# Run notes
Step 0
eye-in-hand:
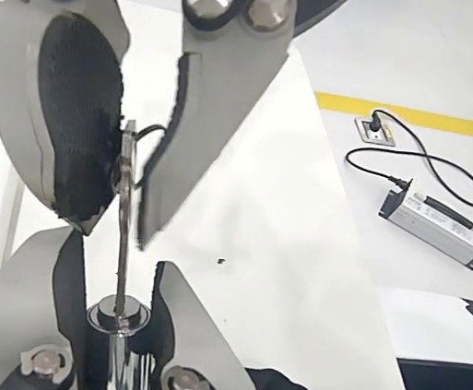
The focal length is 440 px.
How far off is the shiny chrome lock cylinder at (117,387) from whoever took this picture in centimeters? Looks like 10.1 cm.
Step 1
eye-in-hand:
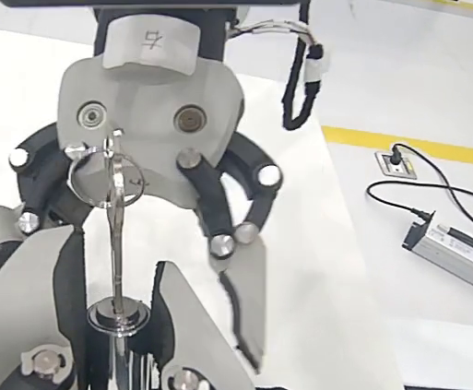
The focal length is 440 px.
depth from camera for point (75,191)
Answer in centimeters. About 17.0 cm.
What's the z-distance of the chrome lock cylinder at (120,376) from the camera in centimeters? It's about 10.2 cm away.
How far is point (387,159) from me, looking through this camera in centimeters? Approximately 173.6 cm.
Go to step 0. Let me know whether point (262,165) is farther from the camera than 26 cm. Yes.
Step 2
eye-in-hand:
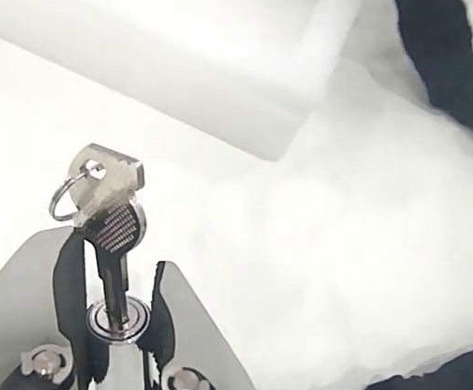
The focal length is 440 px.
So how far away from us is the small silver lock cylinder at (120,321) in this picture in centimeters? Around 10.5 cm.
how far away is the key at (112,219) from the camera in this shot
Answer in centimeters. I'd say 10.4 cm.
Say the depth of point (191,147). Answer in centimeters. 21.2 cm, roughly.
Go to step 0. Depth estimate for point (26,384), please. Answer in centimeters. Depth: 6.6 cm.
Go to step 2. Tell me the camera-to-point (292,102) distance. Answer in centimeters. It's about 19.0 cm away.
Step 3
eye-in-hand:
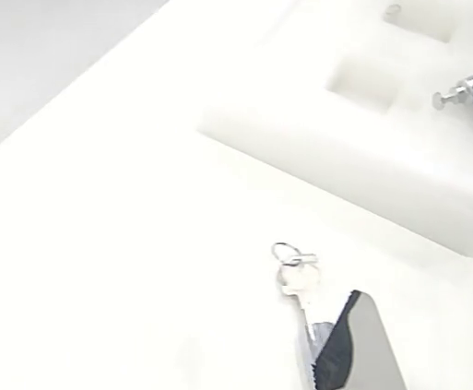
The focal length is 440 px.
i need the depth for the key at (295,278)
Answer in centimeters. Approximately 28.2 cm.
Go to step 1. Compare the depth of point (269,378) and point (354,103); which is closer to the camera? Point (269,378) is in front.
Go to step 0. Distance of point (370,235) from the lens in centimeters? Roughly 133.1 cm from the viewpoint.
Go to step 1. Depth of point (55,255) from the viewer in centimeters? 9.8 cm or so.
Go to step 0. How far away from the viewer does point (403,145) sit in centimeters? That's 170.1 cm.
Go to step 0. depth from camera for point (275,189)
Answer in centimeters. Point (275,189) sits about 42.0 cm away.
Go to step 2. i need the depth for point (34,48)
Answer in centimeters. That's 20.0 cm.
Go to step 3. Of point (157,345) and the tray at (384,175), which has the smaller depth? Point (157,345) is closest.
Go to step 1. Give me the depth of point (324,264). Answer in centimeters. Roughly 42.7 cm from the viewpoint.
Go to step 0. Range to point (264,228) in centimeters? 38.1 cm, roughly.
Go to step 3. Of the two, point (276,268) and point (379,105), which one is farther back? Point (379,105), I'd say.
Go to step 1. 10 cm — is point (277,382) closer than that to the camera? No.
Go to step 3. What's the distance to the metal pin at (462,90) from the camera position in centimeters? 32.7 cm.
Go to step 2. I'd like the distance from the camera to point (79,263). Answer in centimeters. 10.8 cm.
